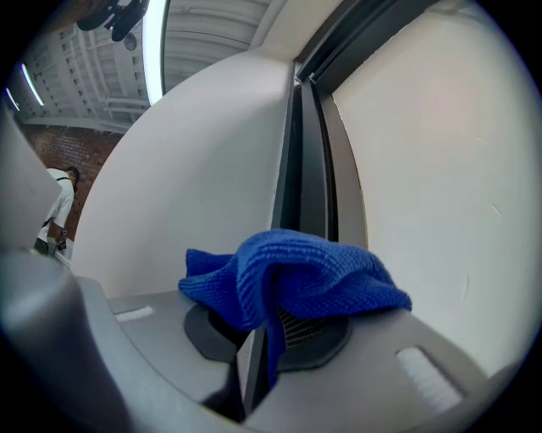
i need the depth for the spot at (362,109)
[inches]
7 inches

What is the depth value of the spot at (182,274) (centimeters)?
12 centimeters

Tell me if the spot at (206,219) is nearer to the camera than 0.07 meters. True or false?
False

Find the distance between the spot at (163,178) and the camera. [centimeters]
14 centimeters

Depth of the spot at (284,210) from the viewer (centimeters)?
16 centimeters

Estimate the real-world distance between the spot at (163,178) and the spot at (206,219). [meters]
0.08 meters

